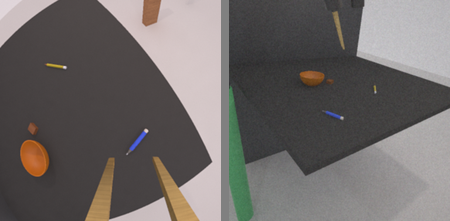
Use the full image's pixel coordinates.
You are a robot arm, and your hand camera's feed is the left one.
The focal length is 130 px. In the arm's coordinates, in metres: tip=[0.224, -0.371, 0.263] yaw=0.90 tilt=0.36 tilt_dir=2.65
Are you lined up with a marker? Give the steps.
Marker: pixel (137, 140)
Where the gripper would land: (132, 136)
Offset right in the picture ≈ 0.016 m
Offset up in the picture ≈ -0.012 m
Picture right, in the arm's axes = (cos(yaw), sin(yaw)) = (cos(0.90), sin(0.90)) = (0.622, 0.783)
Picture up, in the arm's axes = (-sin(yaw), cos(yaw)) = (-0.783, 0.622)
Move = offset right * picture right + offset up * picture up = 0.016 * (0.622, 0.783) + (-0.012) * (-0.783, 0.622) = (0.019, 0.005) m
Target = tip + move = (0.224, -0.371) + (0.019, 0.005) = (0.243, -0.366) m
Distance to move = sqrt(0.019^2 + 0.005^2) = 0.01965 m
Lined up (within 0.02 m)? 0.01965 < 0.02, so yes
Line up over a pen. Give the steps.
Pen: pixel (56, 66)
Where the gripper would land: (132, 136)
Offset right in the picture ≈ -0.266 m
Offset up in the picture ≈ 0.226 m
Picture right, in the arm's axes = (cos(yaw), sin(yaw)) = (cos(0.90), sin(0.90)) = (0.622, 0.783)
Picture up, in the arm's axes = (-sin(yaw), cos(yaw)) = (-0.783, 0.622)
Move = offset right * picture right + offset up * picture up = -0.266 * (0.622, 0.783) + 0.226 * (-0.783, 0.622) = (-0.342, -0.068) m
Target = tip + move = (0.224, -0.371) + (-0.342, -0.068) = (-0.118, -0.439) m
Distance to move = sqrt((-0.342)^2 + (-0.068)^2) = 0.349 m
Lined up before moving (within 0.02 m)? 0.349 >= 0.02, so no
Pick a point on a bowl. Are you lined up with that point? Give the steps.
Bowl: pixel (34, 158)
Where the gripper would land: (132, 136)
Offset right in the picture ≈ -0.344 m
Offset up in the picture ≈ -0.106 m
Picture right, in the arm's axes = (cos(yaw), sin(yaw)) = (cos(0.90), sin(0.90)) = (0.622, 0.783)
Picture up, in the arm's axes = (-sin(yaw), cos(yaw)) = (-0.783, 0.622)
Move = offset right * picture right + offset up * picture up = -0.344 * (0.622, 0.783) + (-0.106) * (-0.783, 0.622) = (-0.131, -0.335) m
Target = tip + move = (0.224, -0.371) + (-0.131, -0.335) = (0.093, -0.706) m
Distance to move = sqrt((-0.131)^2 + (-0.335)^2) = 0.360 m
Lined up (within 0.02 m)? 0.360 >= 0.02, so no
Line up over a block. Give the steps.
Block: pixel (33, 128)
Where the gripper would land: (132, 136)
Offset right in the picture ≈ -0.336 m
Offset up in the picture ≈ 0.002 m
Picture right, in the arm's axes = (cos(yaw), sin(yaw)) = (cos(0.90), sin(0.90)) = (0.622, 0.783)
Picture up, in the arm's axes = (-sin(yaw), cos(yaw)) = (-0.783, 0.622)
Move = offset right * picture right + offset up * picture up = -0.336 * (0.622, 0.783) + 0.002 * (-0.783, 0.622) = (-0.211, -0.262) m
Target = tip + move = (0.224, -0.371) + (-0.211, -0.262) = (0.013, -0.633) m
Distance to move = sqrt((-0.211)^2 + (-0.262)^2) = 0.336 m
Lined up before moving (within 0.02 m)? 0.336 >= 0.02, so no
